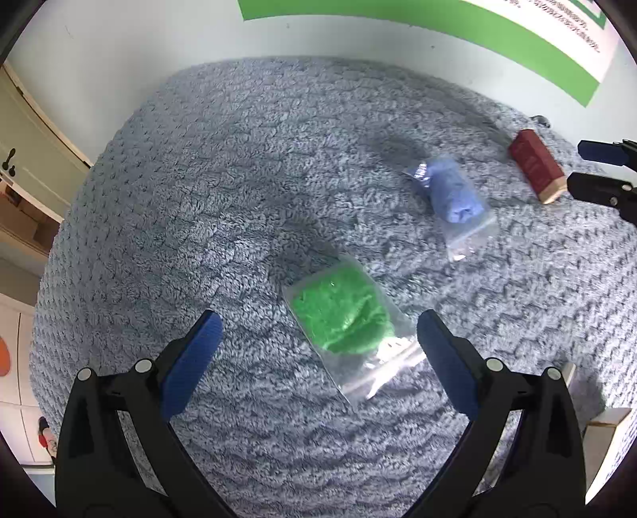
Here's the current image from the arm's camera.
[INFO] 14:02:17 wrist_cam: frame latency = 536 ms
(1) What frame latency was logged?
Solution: 536 ms
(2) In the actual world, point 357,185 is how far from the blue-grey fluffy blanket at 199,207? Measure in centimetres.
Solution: Around 13.2 centimeters
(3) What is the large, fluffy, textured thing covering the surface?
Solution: Blanket
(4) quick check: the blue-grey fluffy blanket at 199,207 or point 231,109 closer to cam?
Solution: The blue-grey fluffy blanket at 199,207
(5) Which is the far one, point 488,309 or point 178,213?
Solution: Point 178,213
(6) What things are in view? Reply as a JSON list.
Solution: ["textured blue-grey blanket", "clear bag with green contents", "clear bag with blue contents", "dark red block-like object", "black gripper with blue pads", "second gripper at the right edge", "green and white poster", "door with dark handle"]
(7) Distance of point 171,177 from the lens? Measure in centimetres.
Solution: Around 21.0 centimeters
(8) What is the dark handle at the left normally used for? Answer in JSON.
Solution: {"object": "handle", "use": "opening and closing a door"}
